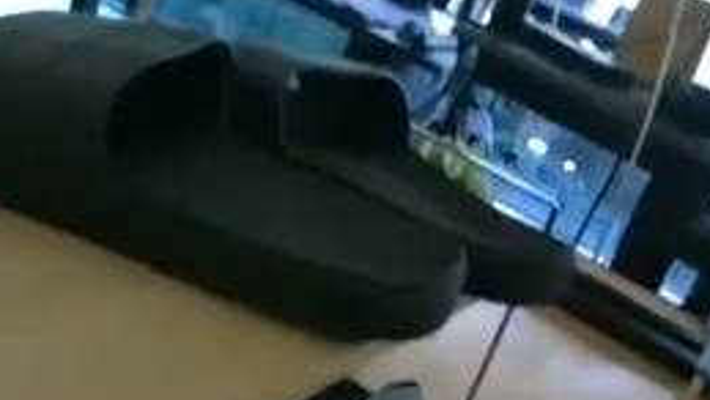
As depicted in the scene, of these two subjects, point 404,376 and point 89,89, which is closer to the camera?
point 89,89

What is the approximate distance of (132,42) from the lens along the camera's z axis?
13.79 inches

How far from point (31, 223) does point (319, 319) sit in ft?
0.35

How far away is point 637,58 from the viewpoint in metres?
1.29

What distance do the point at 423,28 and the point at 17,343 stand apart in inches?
91.25

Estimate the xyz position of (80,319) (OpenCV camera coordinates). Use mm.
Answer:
(-82, 37, 287)

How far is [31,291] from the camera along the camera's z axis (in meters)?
0.29

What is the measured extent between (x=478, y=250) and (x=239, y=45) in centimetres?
14.3

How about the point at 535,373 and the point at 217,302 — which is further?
the point at 535,373

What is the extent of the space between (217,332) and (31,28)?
140mm

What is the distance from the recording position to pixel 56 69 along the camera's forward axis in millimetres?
328

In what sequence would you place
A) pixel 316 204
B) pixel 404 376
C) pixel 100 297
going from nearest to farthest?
pixel 100 297 < pixel 316 204 < pixel 404 376

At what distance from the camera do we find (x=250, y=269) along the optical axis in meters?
0.32

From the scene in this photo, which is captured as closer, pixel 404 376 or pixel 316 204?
pixel 316 204

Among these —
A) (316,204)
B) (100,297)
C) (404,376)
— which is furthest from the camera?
(404,376)

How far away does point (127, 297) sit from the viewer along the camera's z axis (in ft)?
1.01

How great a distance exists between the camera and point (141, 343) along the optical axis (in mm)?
285

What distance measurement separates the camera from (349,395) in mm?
520

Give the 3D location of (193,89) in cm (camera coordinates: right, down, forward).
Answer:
(-6.4, -4.4, 38.3)

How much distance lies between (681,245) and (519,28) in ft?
1.43

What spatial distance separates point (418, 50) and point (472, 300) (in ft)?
6.56

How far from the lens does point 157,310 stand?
0.30 meters

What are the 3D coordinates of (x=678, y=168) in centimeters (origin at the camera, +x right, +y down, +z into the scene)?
(43.2, -4.4, 114.3)
